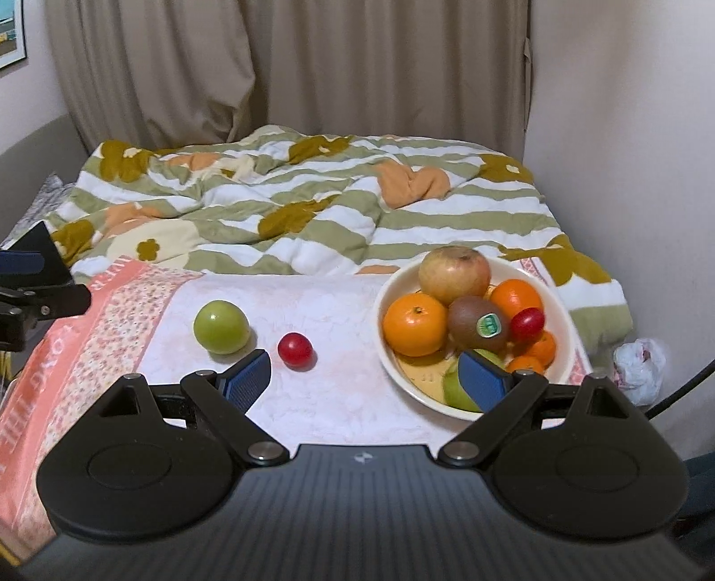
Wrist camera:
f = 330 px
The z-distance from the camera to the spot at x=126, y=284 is 40.2 centimeters.
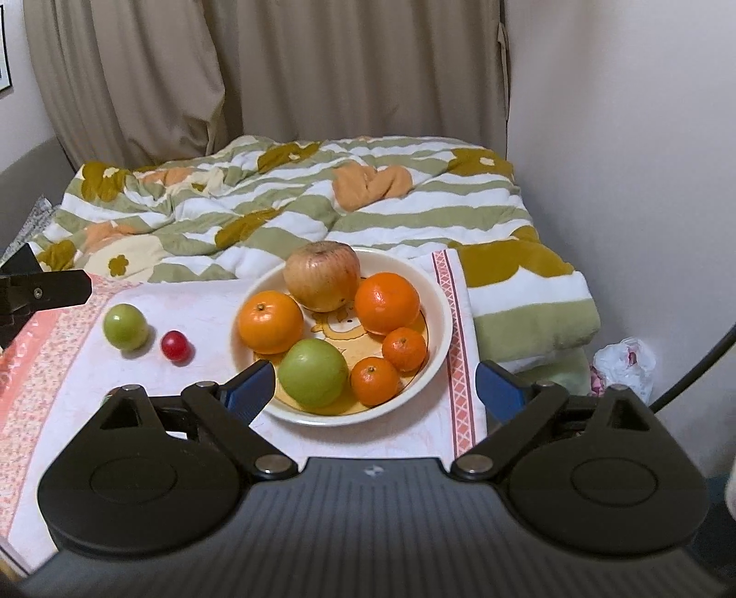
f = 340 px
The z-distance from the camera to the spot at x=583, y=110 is 64.6 centimeters.
